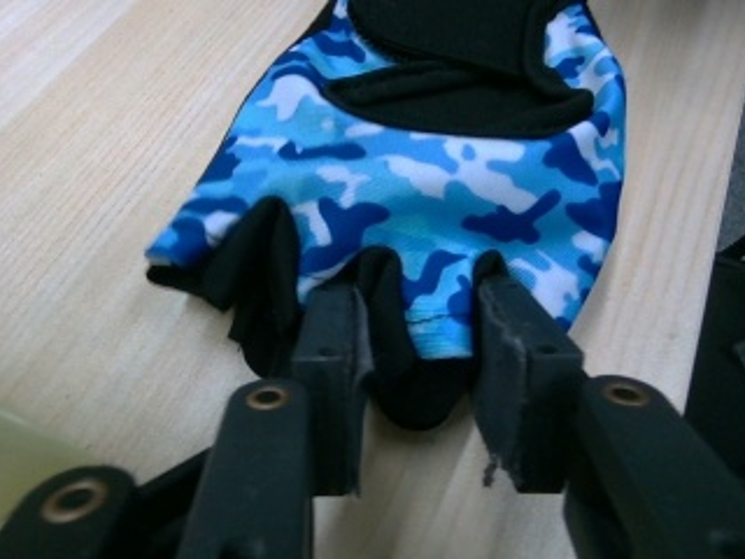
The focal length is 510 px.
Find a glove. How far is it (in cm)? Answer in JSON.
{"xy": [420, 154], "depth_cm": 10.6}
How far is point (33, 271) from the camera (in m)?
0.123
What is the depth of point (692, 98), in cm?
14.8
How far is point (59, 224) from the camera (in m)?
0.129
